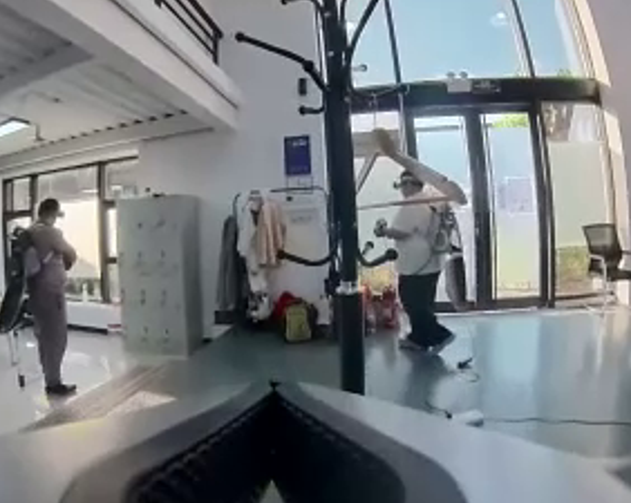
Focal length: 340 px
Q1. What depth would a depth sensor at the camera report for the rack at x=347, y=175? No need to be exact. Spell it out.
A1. sixty-five centimetres

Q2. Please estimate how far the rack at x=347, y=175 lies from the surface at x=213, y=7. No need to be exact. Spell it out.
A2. four hundred sixty-three centimetres

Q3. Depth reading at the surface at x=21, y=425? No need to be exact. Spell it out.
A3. one hundred eighty-six centimetres

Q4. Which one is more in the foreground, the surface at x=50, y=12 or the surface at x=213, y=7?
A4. the surface at x=50, y=12

